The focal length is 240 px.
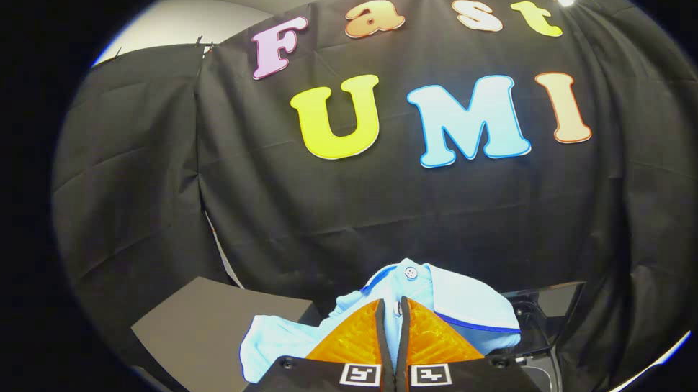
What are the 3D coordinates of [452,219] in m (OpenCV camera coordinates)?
(0.334, 0.086, 0.716)

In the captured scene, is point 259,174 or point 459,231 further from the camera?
point 259,174

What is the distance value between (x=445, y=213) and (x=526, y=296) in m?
0.51

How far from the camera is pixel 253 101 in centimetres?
84.5

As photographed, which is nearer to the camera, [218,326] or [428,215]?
[218,326]

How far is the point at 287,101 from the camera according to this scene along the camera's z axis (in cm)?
82.9

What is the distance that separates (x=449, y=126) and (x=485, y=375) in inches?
29.19

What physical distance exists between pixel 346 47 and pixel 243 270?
3.674 ft

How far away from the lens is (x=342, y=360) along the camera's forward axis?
7.1cm

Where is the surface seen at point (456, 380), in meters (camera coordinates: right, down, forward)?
(0.030, 0.068, 0.046)

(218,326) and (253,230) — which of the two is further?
(253,230)

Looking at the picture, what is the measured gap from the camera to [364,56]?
2.379 ft

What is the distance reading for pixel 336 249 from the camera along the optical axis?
0.88m

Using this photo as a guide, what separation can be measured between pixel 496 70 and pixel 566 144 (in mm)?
380

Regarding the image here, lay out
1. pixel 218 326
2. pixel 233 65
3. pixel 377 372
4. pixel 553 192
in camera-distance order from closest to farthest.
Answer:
pixel 377 372 < pixel 218 326 < pixel 553 192 < pixel 233 65

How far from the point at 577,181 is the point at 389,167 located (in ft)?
2.25

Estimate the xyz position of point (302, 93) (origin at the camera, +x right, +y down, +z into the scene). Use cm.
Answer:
(-19.3, -44.4, 81.1)

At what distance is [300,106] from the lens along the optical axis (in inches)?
32.30

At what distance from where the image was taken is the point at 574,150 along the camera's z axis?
0.51 metres

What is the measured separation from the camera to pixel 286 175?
34.19 inches

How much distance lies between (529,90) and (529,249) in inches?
25.56

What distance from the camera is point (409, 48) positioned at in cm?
66.2

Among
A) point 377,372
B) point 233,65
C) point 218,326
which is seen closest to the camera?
point 377,372
